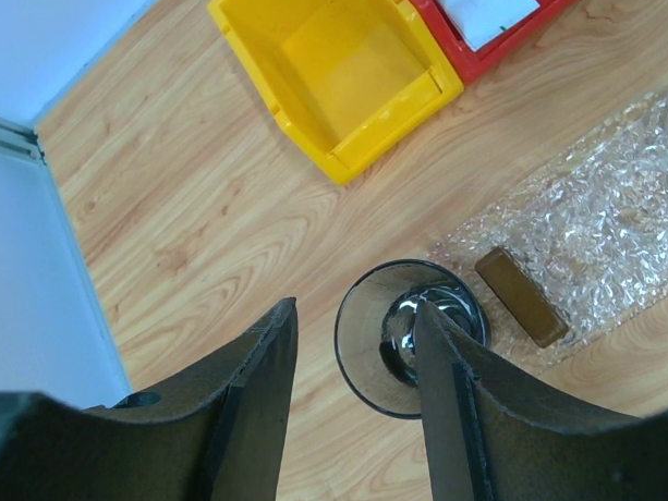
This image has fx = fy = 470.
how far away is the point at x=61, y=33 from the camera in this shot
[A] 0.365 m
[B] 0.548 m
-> [B]
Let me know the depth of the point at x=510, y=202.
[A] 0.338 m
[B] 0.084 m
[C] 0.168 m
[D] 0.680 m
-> [A]
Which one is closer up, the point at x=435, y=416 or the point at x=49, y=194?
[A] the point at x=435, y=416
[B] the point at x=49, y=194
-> [A]
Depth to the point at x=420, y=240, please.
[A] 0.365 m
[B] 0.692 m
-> [A]
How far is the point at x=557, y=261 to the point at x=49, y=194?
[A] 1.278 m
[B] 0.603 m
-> [B]
